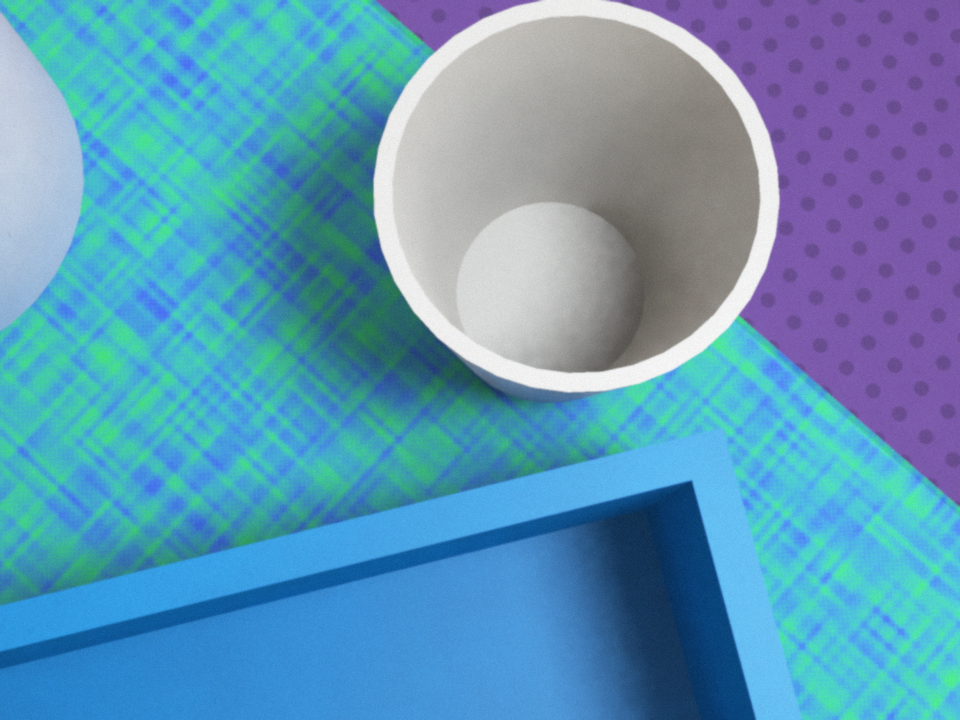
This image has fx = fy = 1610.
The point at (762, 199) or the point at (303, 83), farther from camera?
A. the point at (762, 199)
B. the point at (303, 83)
B.
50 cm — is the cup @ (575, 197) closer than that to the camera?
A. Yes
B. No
A.
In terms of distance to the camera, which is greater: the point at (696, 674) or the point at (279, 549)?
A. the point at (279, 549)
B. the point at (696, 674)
B.
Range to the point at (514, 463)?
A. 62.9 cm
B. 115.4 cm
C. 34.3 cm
C.
